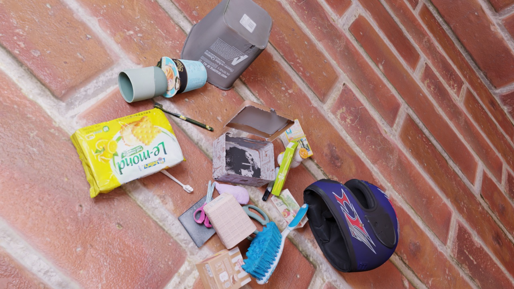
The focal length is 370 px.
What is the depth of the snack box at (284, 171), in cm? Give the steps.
Edge pixels: (293, 141), (274, 195)
Real size parallel to the image plane ~ 17.4 cm
Size in pixels = sqrt((293 - 274)**2 + (195 - 141)**2) = 57 px
Depth = focal length * real size / size in pixels = 370 * 17.4 / 57 = 112.9 cm
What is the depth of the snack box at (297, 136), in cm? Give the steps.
Edge pixels: (294, 119), (312, 155)
Real size parallel to the image plane ~ 13.9 cm
Size in pixels = sqrt((312 - 294)**2 + (155 - 119)**2) = 40 px
Depth = focal length * real size / size in pixels = 370 * 13.9 / 40 = 128.6 cm
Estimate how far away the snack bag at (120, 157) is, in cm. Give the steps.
Edge pixels: (82, 164), (174, 132)
Real size parallel to the image plane ~ 23.7 cm
Size in pixels = sqrt((174 - 82)**2 + (164 - 132)**2) = 97 px
Depth = focal length * real size / size in pixels = 370 * 23.7 / 97 = 90.4 cm
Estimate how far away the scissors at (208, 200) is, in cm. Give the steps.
Edge pixels: (210, 180), (205, 226)
Real size parallel to the image plane ~ 12.6 cm
Size in pixels = sqrt((210 - 205)**2 + (226 - 180)**2) = 46 px
Depth = focal length * real size / size in pixels = 370 * 12.6 / 46 = 101.3 cm
